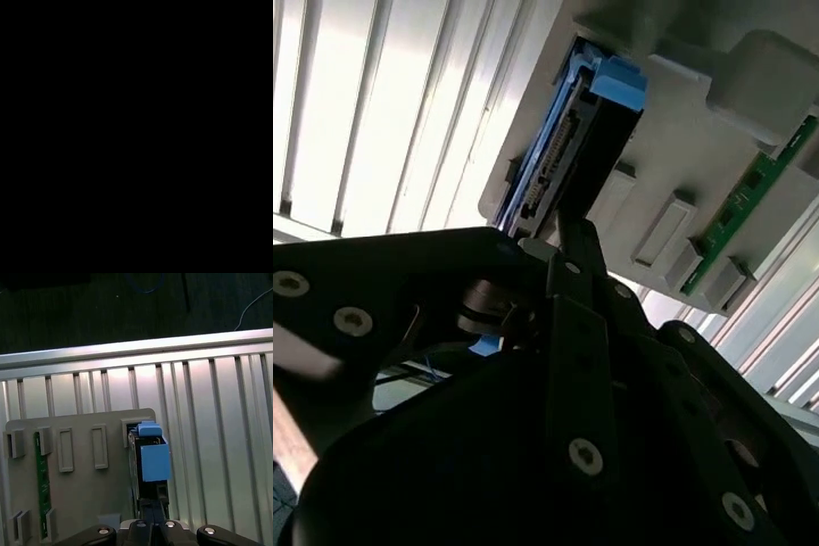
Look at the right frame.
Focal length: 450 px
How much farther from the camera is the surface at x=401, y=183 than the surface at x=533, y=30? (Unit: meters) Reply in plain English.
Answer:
It's 0.05 m farther away.
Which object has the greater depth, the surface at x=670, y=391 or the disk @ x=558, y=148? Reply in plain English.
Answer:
The disk @ x=558, y=148 is more distant.
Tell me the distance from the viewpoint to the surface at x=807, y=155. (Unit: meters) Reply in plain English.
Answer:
It's 0.29 m away.
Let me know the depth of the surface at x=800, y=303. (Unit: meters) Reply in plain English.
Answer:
0.36 m, roughly.
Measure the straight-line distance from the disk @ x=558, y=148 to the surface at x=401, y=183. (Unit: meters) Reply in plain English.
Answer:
It's about 0.20 m.
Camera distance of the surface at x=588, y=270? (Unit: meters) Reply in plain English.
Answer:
Roughly 0.13 m from the viewpoint.
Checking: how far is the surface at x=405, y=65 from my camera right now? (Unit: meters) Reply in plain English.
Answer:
0.28 m, roughly.
